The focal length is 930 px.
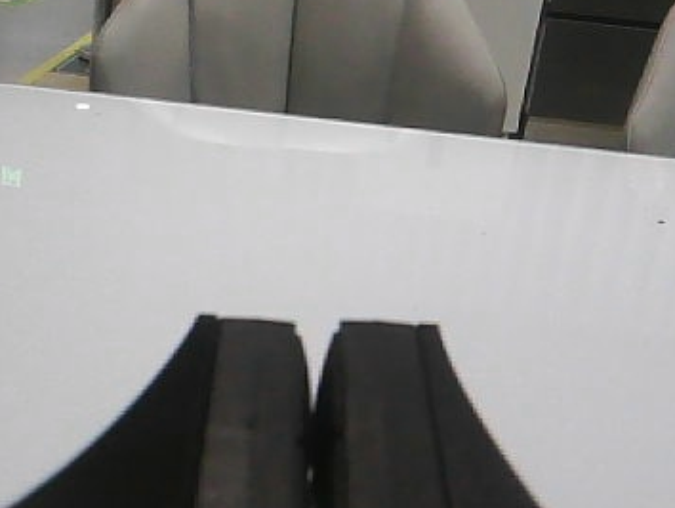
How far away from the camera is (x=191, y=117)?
0.868 metres

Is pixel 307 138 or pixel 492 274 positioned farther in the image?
pixel 307 138

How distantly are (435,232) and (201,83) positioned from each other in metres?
0.536

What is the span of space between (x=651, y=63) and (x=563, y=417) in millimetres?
682

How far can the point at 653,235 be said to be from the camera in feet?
2.382

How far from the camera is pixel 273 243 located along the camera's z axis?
0.633 m

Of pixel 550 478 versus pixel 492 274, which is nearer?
pixel 550 478

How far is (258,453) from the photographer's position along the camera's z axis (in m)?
0.091

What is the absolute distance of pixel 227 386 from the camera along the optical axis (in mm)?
102

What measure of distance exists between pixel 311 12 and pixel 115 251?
0.646 metres

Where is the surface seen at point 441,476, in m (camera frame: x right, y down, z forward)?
(0.010, 0.020, 0.088)

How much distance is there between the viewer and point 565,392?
1.654 ft

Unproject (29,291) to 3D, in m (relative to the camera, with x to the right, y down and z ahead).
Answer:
(-0.176, 0.021, 0.536)

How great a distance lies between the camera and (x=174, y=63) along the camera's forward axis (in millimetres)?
1089

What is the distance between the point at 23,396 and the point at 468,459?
15.39 inches

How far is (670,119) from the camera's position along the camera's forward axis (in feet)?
3.333

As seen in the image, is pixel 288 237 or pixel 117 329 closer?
pixel 117 329

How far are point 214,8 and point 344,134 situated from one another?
34.4cm

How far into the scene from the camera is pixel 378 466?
0.088 m

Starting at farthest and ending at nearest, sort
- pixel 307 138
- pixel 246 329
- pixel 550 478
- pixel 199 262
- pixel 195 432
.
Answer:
pixel 307 138, pixel 199 262, pixel 550 478, pixel 246 329, pixel 195 432

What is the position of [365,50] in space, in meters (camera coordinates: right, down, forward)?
(0.034, -0.252, 1.143)

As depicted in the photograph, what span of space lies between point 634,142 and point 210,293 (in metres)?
0.600

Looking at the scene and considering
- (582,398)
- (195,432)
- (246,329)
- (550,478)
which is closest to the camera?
(195,432)
